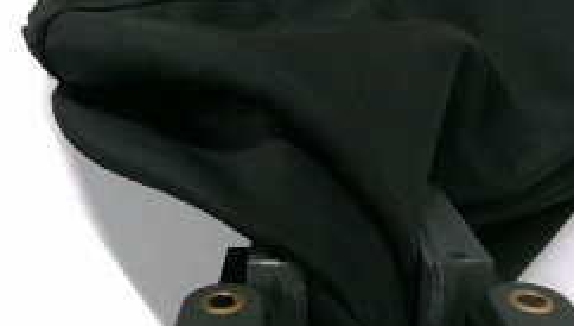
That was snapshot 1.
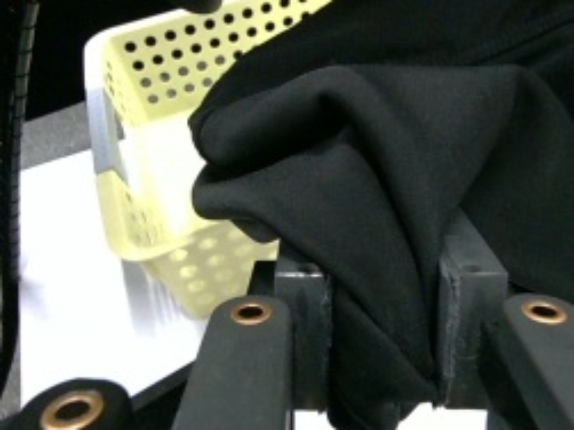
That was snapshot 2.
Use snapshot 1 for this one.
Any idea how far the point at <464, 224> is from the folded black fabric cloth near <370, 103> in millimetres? 25
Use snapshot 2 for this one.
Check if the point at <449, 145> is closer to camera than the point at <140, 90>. Yep.
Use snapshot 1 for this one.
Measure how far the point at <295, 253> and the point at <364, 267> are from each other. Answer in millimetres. 11
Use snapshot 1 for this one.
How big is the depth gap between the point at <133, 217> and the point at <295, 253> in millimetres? 80
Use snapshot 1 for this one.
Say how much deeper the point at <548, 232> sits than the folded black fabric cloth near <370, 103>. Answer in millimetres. 26
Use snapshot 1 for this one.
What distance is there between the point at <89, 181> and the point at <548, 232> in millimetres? 133
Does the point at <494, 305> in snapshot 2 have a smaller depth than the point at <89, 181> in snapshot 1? Yep.
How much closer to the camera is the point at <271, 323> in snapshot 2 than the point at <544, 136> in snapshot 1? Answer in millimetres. 42
